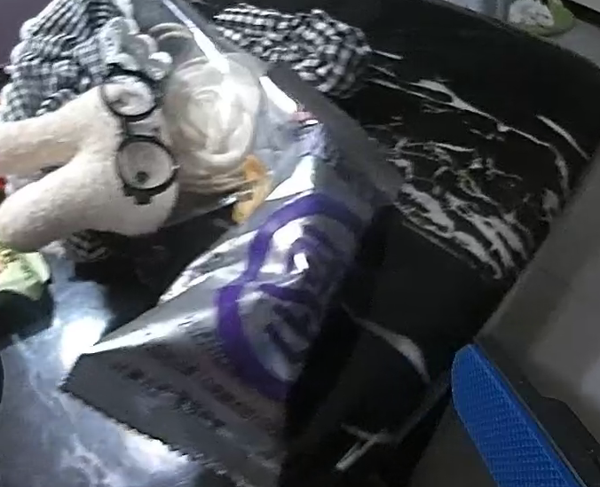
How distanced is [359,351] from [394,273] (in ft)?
0.100

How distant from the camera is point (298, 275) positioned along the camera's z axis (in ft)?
0.440

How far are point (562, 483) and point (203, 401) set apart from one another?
0.088 m

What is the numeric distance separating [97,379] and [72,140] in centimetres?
7.7

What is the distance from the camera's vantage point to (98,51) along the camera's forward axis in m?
0.184

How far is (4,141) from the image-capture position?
15.6 cm

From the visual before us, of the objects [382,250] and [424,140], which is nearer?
[382,250]

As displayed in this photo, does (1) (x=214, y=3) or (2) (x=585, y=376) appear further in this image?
(2) (x=585, y=376)

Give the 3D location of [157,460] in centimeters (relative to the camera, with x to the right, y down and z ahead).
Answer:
(-4.1, 6.7, 15.2)

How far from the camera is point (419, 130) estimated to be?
8.66 inches

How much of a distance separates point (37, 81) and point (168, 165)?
0.065 m

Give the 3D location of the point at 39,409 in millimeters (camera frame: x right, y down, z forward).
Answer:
(-85, 58, 163)

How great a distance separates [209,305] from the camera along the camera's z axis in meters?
0.130

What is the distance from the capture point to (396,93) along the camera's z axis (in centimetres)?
23.4

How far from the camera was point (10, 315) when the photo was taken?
0.613 ft

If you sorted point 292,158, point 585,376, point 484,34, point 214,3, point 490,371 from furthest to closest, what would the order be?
point 585,376
point 214,3
point 484,34
point 292,158
point 490,371

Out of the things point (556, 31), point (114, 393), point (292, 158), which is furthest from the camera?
point (556, 31)

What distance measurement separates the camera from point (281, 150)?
163mm

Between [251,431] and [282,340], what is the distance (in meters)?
0.027

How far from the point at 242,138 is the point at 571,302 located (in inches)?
36.90

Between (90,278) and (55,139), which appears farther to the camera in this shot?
(90,278)

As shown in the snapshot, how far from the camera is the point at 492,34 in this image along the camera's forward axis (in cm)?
25.5

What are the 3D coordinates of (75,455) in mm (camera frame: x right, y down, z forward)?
(-68, 69, 154)
